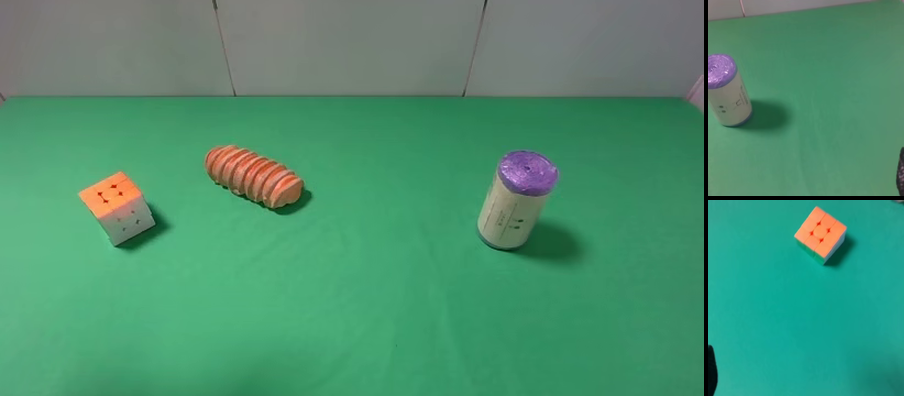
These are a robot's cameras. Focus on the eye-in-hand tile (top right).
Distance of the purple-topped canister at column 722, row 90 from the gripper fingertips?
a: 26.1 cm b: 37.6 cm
a
